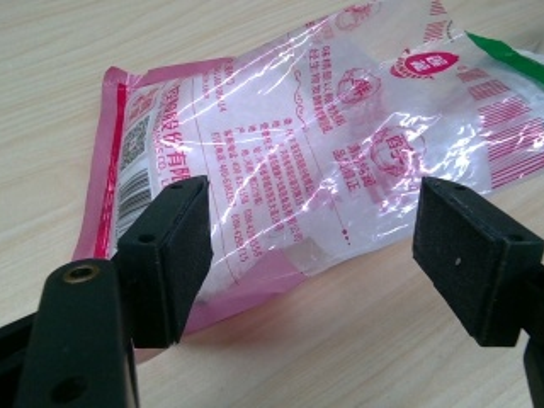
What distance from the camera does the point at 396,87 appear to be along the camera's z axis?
15.2 centimetres

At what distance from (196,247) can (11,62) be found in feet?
0.813

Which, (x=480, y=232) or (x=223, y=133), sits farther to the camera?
(x=223, y=133)

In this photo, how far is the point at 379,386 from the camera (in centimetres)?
14.5

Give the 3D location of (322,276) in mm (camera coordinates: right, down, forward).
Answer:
(23, 33, 169)

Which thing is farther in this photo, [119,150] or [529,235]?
[119,150]

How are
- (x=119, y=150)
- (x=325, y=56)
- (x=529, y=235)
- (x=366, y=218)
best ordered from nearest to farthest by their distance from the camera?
(x=529, y=235)
(x=366, y=218)
(x=325, y=56)
(x=119, y=150)

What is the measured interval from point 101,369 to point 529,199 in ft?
0.695

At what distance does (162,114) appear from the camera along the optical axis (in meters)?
0.160

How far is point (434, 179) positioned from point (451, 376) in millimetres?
94

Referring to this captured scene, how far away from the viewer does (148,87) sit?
19.5 centimetres

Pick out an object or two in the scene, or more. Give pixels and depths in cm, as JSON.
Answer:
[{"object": "pouch", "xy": [330, 143], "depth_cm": 14.6}]

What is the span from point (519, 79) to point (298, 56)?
8.6cm

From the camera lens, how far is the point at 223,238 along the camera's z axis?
142 mm

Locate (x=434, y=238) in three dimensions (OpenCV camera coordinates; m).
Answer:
(0.043, 0.009, 0.095)

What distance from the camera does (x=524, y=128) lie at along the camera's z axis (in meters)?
0.125

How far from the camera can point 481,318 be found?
78 millimetres

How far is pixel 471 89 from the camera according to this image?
0.137m
